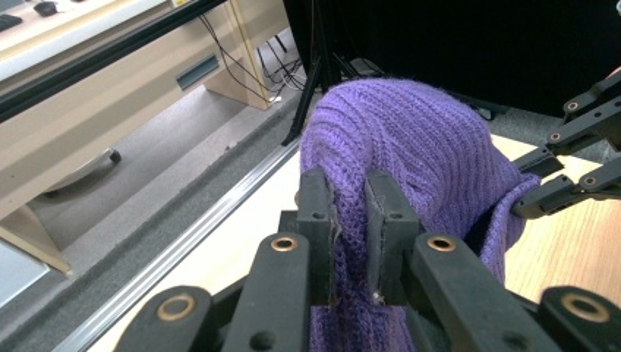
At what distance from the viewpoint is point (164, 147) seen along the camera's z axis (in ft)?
5.45

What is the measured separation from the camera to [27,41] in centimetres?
93.3

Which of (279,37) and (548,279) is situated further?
(279,37)

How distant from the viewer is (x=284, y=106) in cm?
170.1

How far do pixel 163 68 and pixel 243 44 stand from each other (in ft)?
1.30

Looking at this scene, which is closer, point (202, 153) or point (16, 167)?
point (16, 167)

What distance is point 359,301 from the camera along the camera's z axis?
0.09 m

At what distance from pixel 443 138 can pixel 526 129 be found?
1.34m

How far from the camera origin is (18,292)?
3.735ft

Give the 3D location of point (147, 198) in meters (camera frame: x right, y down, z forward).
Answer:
(-0.739, 0.101, 1.430)

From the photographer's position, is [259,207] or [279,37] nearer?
[259,207]

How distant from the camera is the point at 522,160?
21.8 centimetres

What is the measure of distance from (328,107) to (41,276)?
152.1 centimetres

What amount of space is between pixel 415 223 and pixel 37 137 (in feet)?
4.38

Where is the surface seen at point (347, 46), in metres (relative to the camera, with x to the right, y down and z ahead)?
(0.194, -0.680, 1.661)

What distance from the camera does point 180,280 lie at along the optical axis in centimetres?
42.9

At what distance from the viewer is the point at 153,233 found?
1.29 m

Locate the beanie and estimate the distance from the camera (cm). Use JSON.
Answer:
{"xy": [409, 154], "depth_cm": 12.5}
